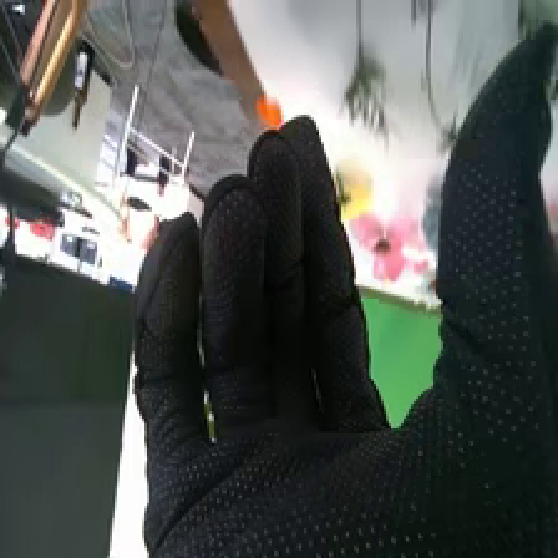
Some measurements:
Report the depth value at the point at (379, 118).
That's 6.6 in.
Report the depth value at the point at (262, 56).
That's 6.2 in.
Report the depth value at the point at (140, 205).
That's 84.1 in.
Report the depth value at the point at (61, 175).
That's 18.7 in.
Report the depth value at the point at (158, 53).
That's 66.1 in.
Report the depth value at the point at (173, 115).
That's 82.2 in.
